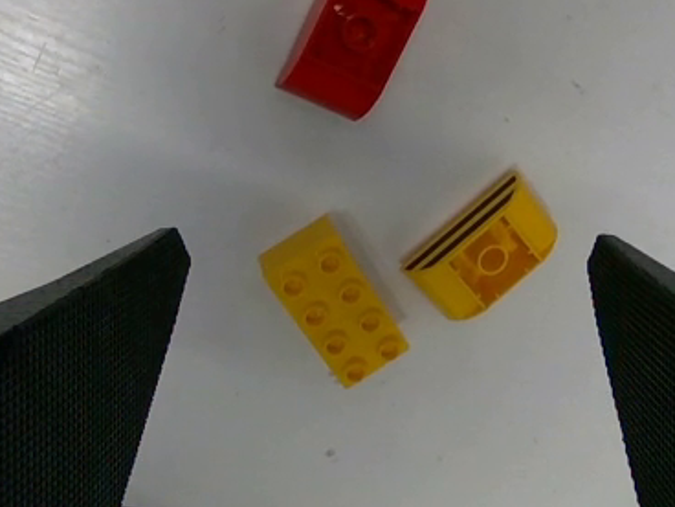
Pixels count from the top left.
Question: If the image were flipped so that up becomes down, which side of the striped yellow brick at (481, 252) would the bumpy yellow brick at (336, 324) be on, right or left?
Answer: left

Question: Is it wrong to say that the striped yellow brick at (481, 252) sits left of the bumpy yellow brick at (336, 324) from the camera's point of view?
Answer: yes

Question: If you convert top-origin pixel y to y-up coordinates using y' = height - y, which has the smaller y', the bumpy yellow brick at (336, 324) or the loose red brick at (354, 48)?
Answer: the bumpy yellow brick

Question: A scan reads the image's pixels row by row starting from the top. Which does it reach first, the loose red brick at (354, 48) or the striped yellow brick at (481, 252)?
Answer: the loose red brick

